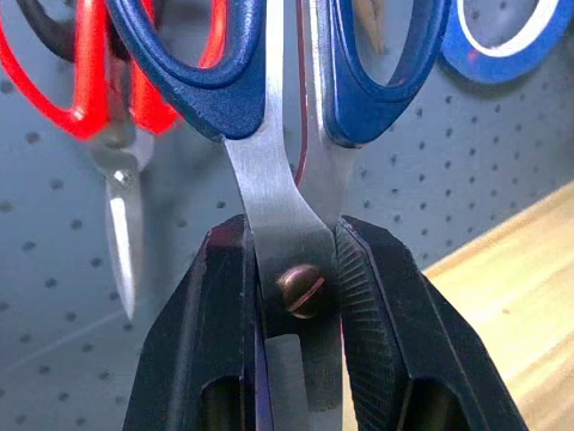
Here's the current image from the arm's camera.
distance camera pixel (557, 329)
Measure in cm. 32.5cm.
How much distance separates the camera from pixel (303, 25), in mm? 89mm.
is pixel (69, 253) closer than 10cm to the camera Nope.
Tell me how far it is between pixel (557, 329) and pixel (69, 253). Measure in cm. 30.7cm.
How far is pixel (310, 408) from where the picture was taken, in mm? 97mm.
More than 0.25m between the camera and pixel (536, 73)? Yep.
